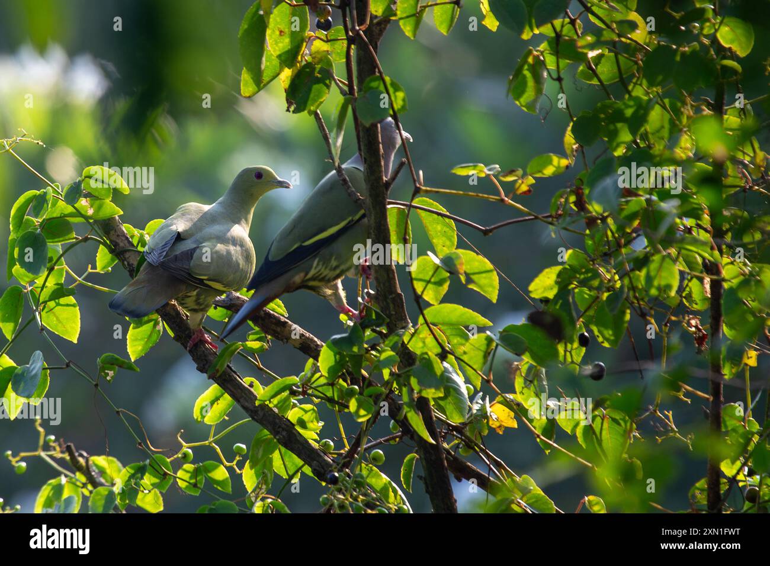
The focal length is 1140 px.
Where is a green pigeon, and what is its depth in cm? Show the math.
Location: (318, 240)
Edges: (223, 338), (403, 132)
Span in the image = √((403 − 223)² + (338 − 132)²) = 274 px
Real span ≈ 30.4 cm
Depth = focal length × real span ÷ span in the image = 1140 × 30.4 ÷ 274 = 126.5 cm
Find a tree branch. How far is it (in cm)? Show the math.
Location: (390, 277)
Edges: (351, 12), (439, 512)
Span in the image = √((439 − 351)² + (512 − 12)²) = 508 px
Real span ≈ 40.8 cm
Depth = focal length × real span ÷ span in the image = 1140 × 40.8 ÷ 508 = 91.6 cm
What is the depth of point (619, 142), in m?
0.872
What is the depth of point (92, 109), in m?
0.746
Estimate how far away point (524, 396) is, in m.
0.954
